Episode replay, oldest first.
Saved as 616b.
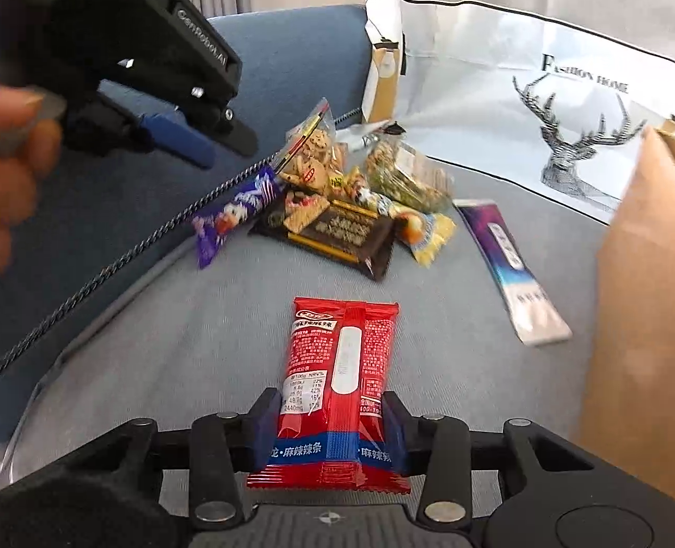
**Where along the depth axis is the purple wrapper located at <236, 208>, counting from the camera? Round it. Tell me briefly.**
It's roughly 29 cm from the lens.

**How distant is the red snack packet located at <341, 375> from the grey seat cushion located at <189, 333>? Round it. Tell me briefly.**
The distance is about 13 cm.

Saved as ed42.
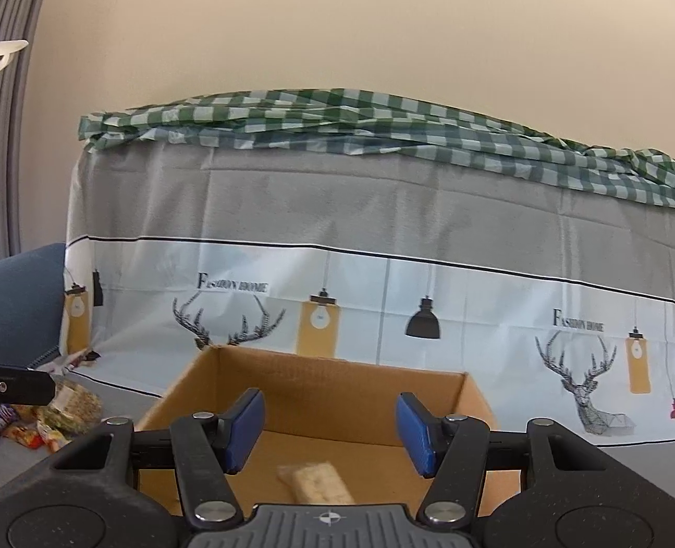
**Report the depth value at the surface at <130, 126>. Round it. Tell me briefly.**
I'd say 60 cm.

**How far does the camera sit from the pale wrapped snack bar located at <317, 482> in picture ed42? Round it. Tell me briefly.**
It's about 31 cm away.

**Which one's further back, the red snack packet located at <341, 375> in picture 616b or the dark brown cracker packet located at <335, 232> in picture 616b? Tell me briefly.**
That would be the dark brown cracker packet.

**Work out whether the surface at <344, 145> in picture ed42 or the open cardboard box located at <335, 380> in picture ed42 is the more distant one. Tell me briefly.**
It's the surface at <344, 145> in picture ed42.

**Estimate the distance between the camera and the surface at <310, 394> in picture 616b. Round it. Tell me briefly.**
Estimated at 14 cm.

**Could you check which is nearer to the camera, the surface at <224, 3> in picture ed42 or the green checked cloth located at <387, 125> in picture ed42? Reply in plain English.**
Going with the green checked cloth located at <387, 125> in picture ed42.

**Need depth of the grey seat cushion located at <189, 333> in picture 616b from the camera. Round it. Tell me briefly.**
The depth is 23 cm.

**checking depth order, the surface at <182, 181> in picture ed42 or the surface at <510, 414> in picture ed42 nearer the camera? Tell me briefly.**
The surface at <510, 414> in picture ed42, it seems.

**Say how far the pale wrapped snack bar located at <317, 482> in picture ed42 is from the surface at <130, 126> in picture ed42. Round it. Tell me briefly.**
Estimated: 64 cm.

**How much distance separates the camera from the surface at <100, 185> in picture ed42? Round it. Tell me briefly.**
60 cm.

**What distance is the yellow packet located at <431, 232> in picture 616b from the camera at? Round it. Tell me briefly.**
Roughly 28 cm.

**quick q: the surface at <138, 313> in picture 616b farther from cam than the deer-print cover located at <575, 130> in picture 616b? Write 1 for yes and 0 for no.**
0

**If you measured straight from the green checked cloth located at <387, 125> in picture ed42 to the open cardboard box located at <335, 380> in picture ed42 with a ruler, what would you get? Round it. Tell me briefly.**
Just about 44 cm.

